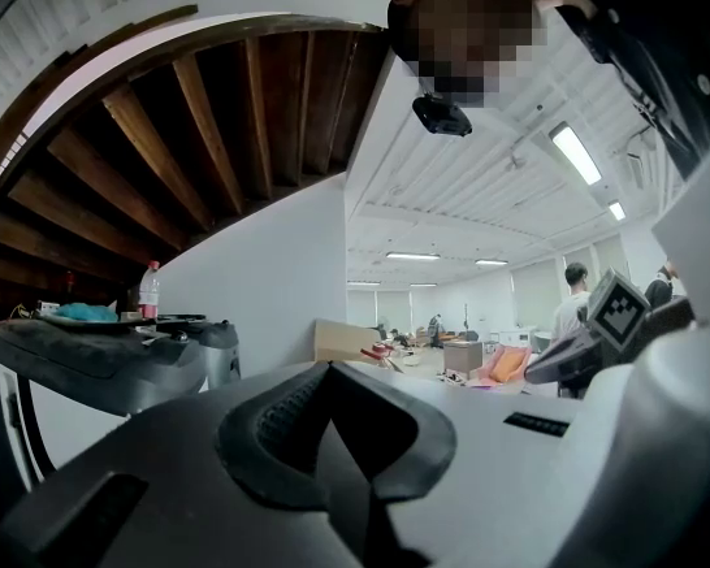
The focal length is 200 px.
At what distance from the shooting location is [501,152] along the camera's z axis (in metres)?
1.50

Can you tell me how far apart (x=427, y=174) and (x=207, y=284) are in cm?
236.1

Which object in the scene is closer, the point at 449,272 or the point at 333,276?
the point at 333,276

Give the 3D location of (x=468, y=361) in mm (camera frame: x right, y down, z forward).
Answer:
(2546, 1756, 4048)

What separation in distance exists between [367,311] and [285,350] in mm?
4451

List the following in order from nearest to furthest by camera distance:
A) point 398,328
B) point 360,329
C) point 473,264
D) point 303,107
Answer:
point 303,107, point 360,329, point 473,264, point 398,328

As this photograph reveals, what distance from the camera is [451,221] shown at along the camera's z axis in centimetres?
294.7

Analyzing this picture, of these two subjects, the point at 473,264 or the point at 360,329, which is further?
the point at 473,264

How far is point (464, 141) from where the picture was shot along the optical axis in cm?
141.9

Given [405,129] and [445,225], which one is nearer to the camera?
[405,129]

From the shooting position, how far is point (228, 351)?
88.9 centimetres

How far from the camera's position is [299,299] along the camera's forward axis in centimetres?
148.8

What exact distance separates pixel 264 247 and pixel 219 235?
382mm

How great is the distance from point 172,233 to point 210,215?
30.8 centimetres

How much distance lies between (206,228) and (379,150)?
56.69 inches

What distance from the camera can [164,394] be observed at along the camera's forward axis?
243 millimetres

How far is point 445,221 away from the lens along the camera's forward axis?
2904 millimetres

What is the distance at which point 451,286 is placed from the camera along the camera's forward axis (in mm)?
5701

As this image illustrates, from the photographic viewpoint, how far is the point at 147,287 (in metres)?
0.40

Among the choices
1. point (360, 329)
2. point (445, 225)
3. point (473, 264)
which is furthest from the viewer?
point (473, 264)

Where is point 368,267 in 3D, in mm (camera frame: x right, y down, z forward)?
(320, -389, 4556)

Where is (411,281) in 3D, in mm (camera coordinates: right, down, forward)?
(1574, -60, 5433)

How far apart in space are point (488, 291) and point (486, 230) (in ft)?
9.58
